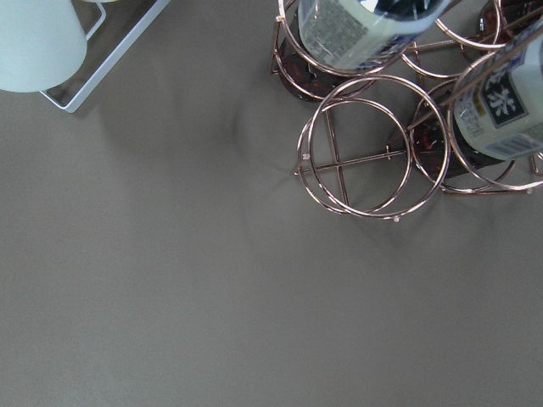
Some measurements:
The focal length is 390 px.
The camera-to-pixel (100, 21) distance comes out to 34 centimeters.
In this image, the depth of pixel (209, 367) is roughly 35 centimeters.
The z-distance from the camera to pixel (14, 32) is 22 centimeters.
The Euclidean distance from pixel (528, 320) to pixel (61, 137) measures 45 centimeters.
